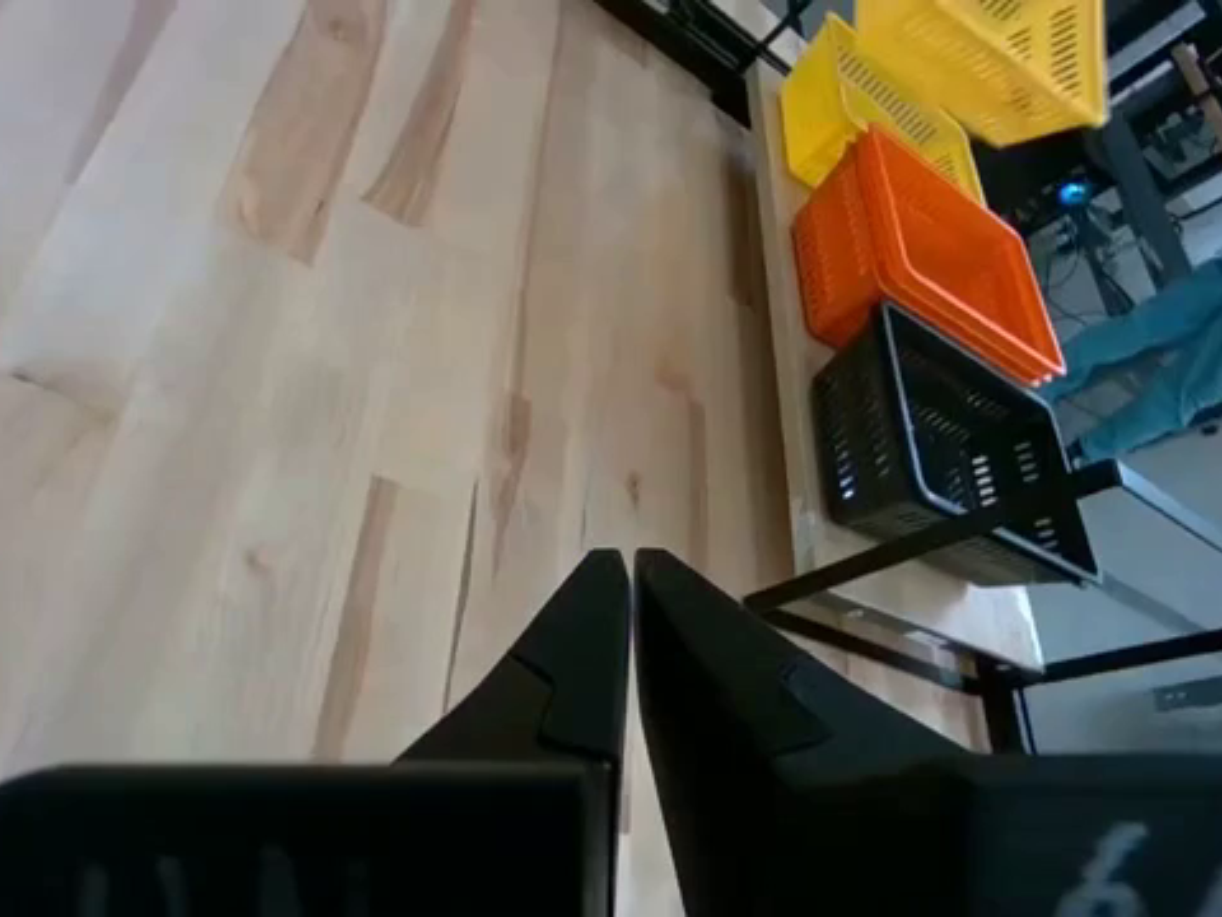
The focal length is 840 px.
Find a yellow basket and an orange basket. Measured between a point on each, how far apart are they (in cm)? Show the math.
Yellow basket: at (999, 59), depth ≈ 44.4 cm
Orange basket: at (897, 240), depth ≈ 41.6 cm
Difference across the image ≈ 12.5 cm
Depth difference = 44.4 - 41.6 = 2.8 cm
Straight-line distance = √(difference across the image² + depth difference²) = √(12.5² + 2.8²) = 12.8 cm
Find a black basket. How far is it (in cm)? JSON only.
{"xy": [938, 436], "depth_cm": 47.7}
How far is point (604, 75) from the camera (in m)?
0.537
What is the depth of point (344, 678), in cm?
28.0
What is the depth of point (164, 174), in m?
0.316
